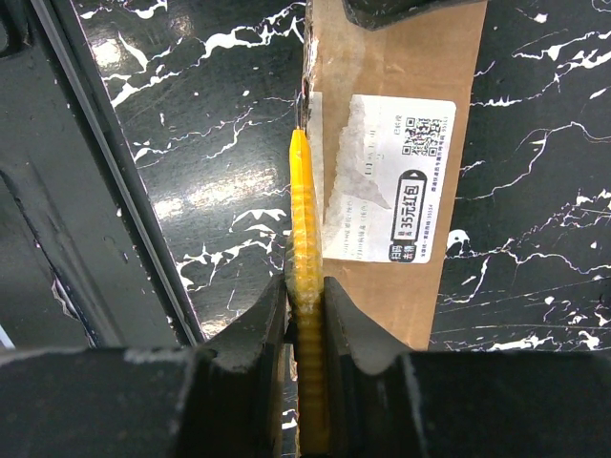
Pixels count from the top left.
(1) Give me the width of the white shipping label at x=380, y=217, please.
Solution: Approximately 4.9cm.
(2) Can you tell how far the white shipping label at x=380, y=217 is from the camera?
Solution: Approximately 17.4cm.
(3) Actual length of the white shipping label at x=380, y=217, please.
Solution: Approximately 7.5cm.
